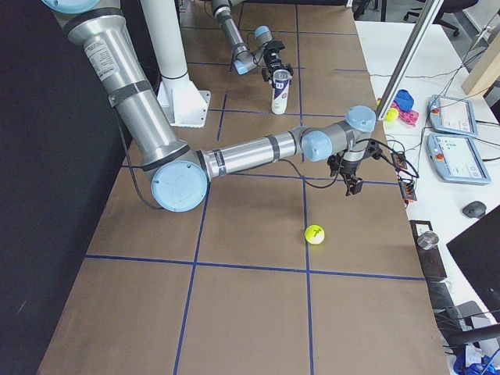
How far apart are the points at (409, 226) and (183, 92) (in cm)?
111.6
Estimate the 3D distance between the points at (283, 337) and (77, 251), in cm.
85.6
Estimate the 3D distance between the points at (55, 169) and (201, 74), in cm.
97.5
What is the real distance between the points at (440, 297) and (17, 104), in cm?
146.2
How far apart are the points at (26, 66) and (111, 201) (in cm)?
54.9
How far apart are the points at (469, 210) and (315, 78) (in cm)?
100.2
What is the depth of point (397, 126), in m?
1.57
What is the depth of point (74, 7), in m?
0.50
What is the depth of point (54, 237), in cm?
99.8
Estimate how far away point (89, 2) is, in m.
0.50
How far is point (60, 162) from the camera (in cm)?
98.6
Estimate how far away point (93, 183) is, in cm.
121.3
